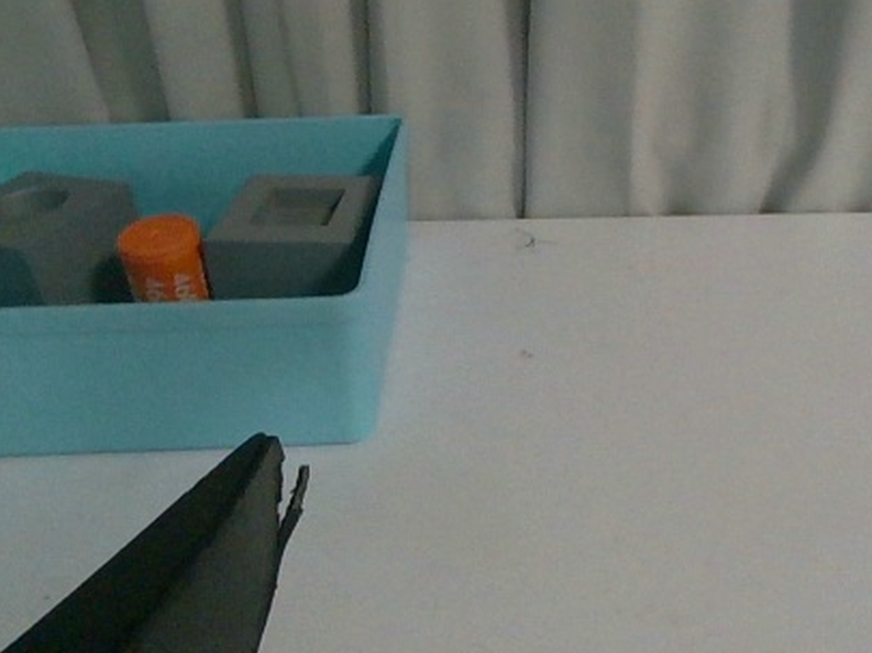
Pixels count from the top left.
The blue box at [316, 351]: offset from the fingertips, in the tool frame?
left by 11.4 cm, down by 19.0 cm, forward by 27.1 cm

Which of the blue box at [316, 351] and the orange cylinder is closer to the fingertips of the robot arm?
blue box

